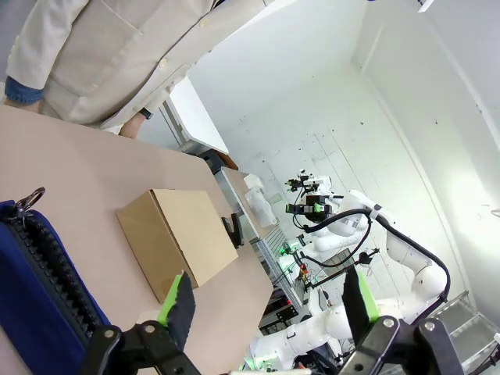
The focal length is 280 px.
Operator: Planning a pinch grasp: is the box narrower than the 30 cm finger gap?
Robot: yep
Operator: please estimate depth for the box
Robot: 44.3 cm
